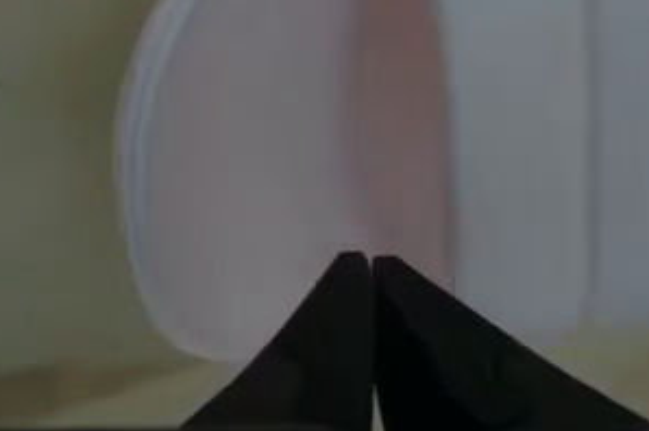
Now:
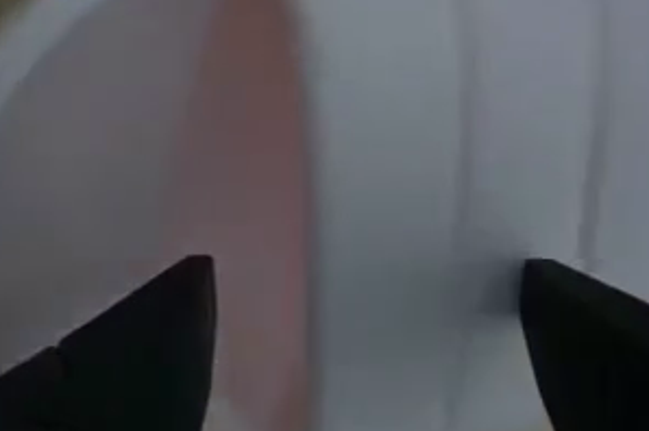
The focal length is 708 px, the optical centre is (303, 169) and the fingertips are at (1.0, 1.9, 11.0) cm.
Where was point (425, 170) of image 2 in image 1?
[547, 82]
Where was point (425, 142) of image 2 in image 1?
[546, 55]
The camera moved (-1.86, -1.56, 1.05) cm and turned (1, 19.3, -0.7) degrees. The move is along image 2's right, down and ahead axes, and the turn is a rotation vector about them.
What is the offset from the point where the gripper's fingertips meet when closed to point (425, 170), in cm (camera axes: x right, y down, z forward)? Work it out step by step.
Match in image 1: (547, 82)
Lens distortion: small
Without the rotation = (547, 82) rotated by (-1, -19.3, 0.7) degrees = (300, 100)
Shift in x = 300 − 425 = -125 px
Pixels from centre = 300 − 303 = -3 px
Depth = (focal length × move right − pixels from centre × move ahead) / shift = (708 × (-1.86) − (-3) × 1.05) / (-125) = (-1316.88 − (-3.15)) / (-125) = -1313.73 / (-125) = 10.5 cm
Right of the camera = (x − centre x) × depth / focal length = (425 − 303) × 10.5 / 708 = 1.8 cm
Down from the camera = (y − centre y) × depth / focal length = (170 − 169) × 10.5 / 708 = 0.0 cm
From the fingertips = (right, down, depth) − fingertips = (1.8, 0.0, 10.5) − (1.0, 1.9, 11.0) = (0.8, -1.9, -0.5) cm
If I closed now, would that point be between the fingertips? no
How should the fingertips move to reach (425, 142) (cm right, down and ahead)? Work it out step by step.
Match in image 1: (546, 55)
Lens distortion: small
Without the rotation = (546, 55) rotated by (-1, -19.3, 0.7) degrees = (300, 75)
Shift in x = 300 − 425 = -125 px
Pixels from centre = 300 − 303 = -3 px
Depth = (focal length × move right − pixels from centre × move ahead) / shift = (708 × (-1.86) − (-3) × 1.05) / (-125) = (-1316.88 − (-3.15)) / (-125) = -1313.73 / (-125) = 10.5 cm
Right of the camera = (x − centre x) × depth / focal length = (425 − 303) × 10.5 / 708 = 1.8 cm
Down from the camera = (y − centre y) × depth / focal length = (142 − 169) × 10.5 / 708 = -0.4 cm
From the fingertips = (right, down, depth) − fingertips = (1.8, -0.4, 10.5) − (1.0, 1.9, 11.0) = (0.8, -2.3, -0.5) cm
If I closed now, would that point be between the fingertips? no
